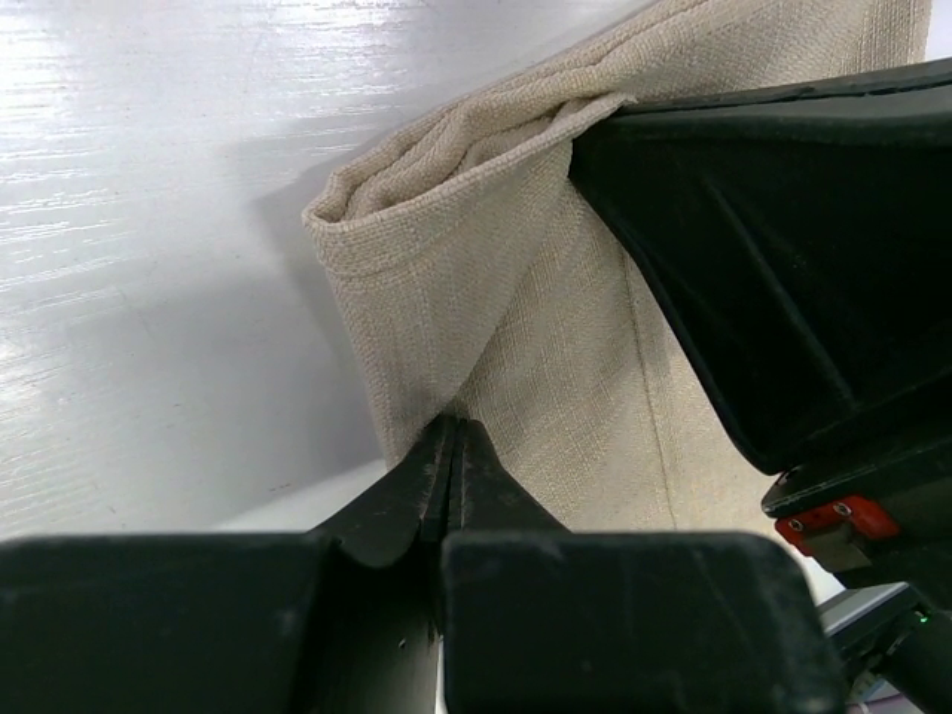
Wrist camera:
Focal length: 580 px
**Question:** How far do I shift left or right to line up with the cloth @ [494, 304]? (in cm)
**Answer:** right: 0.9

**Question:** How far does the hand need to go straight ahead to be even with the cloth? (in cm)
**Answer:** 1.4

